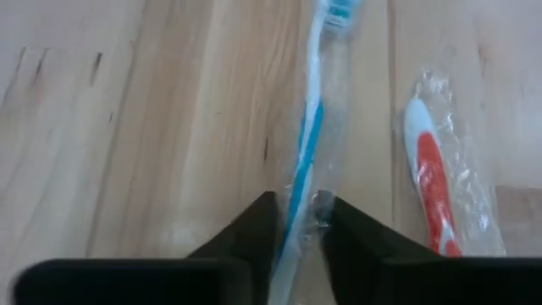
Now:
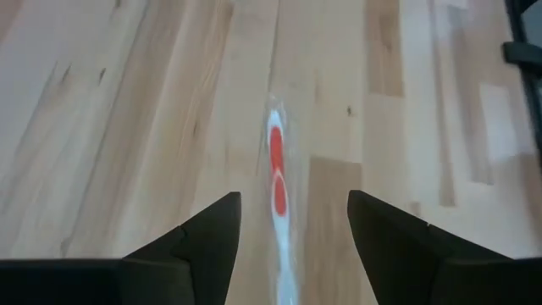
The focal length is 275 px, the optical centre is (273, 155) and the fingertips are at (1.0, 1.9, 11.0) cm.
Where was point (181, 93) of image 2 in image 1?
[234, 83]
